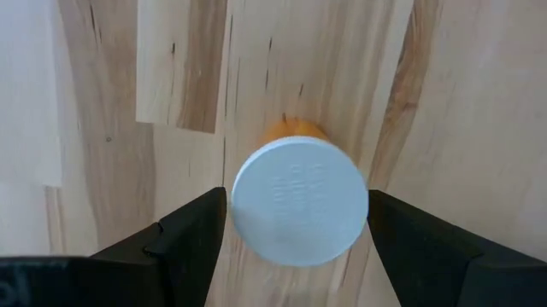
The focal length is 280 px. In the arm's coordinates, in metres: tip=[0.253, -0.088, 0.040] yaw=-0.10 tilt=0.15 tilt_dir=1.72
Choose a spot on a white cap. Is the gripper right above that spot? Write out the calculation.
White cap: pixel (301, 193)
Going straight down, the gripper lands at: (300, 204)
Offset right in the image ~ -0.001 m
Offset up in the image ~ 0.010 m
Image right, in the arm's axes = (cos(yaw), sin(yaw)) = (cos(-0.10), sin(-0.10)) = (0.995, -0.100)
Image up, in the arm's axes = (-sin(yaw), cos(yaw)) = (0.100, 0.995)
Move = offset right * image right + offset up * image up = -0.001 * (0.995, -0.100) + 0.010 * (0.100, 0.995) = (0.000, 0.010) m
New position = tip + move = (0.253, -0.088) + (0.000, 0.010) = (0.253, -0.078) m
Distance to move = sqrt(0.000**2 + 0.010**2) = 0.010 m
Lined up (within 0.02 m)? 0.010 < 0.02, so yes
